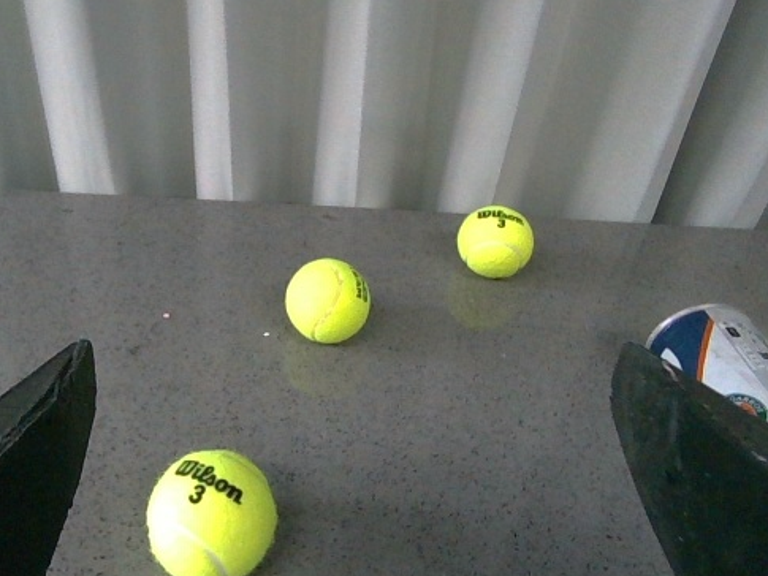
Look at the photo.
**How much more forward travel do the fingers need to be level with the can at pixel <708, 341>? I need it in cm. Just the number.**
19.9

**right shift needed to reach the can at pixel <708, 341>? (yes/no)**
Yes

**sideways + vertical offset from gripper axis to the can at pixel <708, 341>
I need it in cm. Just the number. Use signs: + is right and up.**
(22.7, -15.9)

